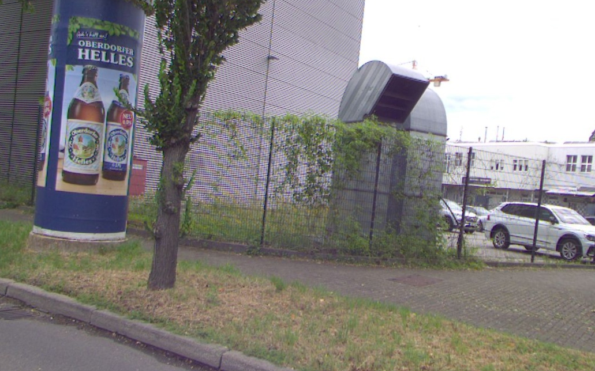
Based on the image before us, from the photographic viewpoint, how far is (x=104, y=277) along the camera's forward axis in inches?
281

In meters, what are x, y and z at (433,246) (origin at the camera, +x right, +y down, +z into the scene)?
(3.09, 1.34, 12.71)

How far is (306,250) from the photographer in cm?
1202

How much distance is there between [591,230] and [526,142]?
6488cm

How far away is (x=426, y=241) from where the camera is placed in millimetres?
12505

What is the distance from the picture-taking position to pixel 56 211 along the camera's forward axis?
883cm

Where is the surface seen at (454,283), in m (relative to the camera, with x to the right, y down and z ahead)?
(2.93, 1.76, 10.37)

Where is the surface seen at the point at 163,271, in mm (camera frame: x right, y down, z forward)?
(-1497, 943, 6528)

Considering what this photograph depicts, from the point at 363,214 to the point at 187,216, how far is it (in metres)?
5.66

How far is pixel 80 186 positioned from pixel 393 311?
16.6 ft

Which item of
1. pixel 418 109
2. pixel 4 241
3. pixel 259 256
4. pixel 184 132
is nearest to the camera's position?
pixel 184 132

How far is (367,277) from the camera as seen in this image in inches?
396

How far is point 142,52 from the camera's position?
9607 millimetres

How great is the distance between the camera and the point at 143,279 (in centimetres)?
728

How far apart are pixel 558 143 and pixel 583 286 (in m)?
73.0

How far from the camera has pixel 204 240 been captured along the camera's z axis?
11780 mm

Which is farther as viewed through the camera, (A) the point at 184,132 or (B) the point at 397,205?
(B) the point at 397,205

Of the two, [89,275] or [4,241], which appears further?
[4,241]

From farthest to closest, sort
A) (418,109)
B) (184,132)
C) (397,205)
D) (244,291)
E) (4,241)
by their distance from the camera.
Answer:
1. (418,109)
2. (397,205)
3. (4,241)
4. (244,291)
5. (184,132)

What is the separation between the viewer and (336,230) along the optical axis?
11626 mm

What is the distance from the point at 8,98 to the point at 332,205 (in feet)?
51.2

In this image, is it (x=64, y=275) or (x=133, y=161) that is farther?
(x=133, y=161)

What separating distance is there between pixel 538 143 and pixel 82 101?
75254 mm
